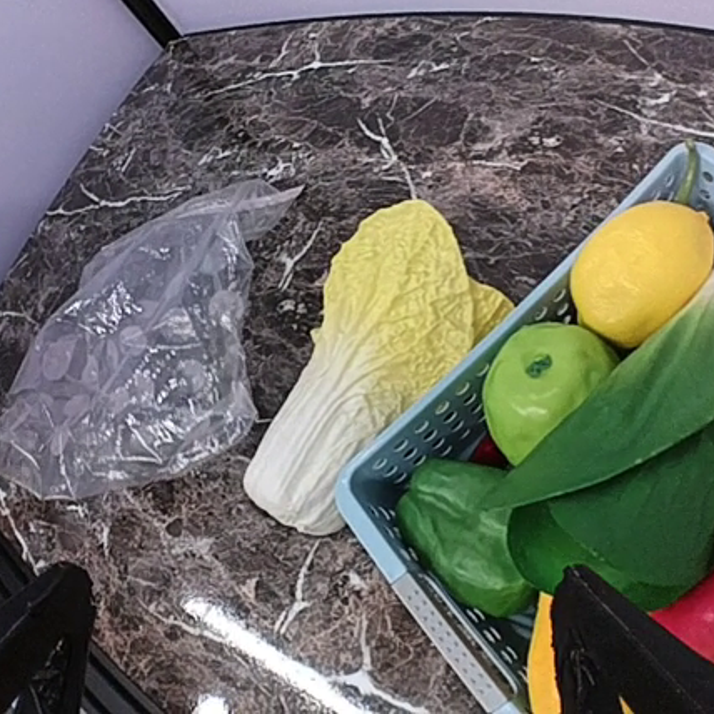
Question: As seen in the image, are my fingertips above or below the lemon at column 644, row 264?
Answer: below

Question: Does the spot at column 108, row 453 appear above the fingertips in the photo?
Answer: yes

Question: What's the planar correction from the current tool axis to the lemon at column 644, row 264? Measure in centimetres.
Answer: right: 15.2 centimeters, up: 0.6 centimeters

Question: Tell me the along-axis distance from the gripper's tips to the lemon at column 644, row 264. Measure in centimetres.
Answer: roughly 16.4 centimeters

